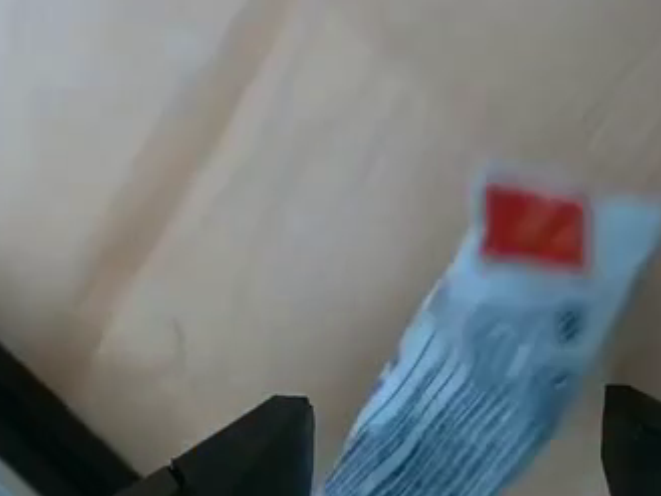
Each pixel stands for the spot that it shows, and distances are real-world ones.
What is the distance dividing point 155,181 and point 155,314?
0.111 feet

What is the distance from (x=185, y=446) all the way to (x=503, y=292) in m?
0.106

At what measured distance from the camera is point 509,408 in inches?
4.21

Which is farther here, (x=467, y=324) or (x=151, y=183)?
(x=151, y=183)

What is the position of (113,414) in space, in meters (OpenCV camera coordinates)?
(-0.059, 0.046, 0.182)

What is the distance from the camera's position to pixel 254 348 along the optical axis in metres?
0.150

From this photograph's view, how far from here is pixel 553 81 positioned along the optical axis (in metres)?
0.101

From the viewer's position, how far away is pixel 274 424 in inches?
3.43

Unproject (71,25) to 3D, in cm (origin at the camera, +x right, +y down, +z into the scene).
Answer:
(-5.2, -4.5, 14.1)

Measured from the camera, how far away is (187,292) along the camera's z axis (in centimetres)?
15.3

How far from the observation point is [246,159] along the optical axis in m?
0.133

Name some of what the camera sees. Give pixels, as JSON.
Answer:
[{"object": "white-and-silver tube", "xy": [481, 398]}]

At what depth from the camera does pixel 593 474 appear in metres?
0.121

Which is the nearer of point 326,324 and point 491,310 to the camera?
point 491,310

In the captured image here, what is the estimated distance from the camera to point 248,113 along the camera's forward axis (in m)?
0.129

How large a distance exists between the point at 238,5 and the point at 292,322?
6.4cm

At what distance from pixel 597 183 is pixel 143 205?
0.317 feet

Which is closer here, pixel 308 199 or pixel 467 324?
pixel 467 324
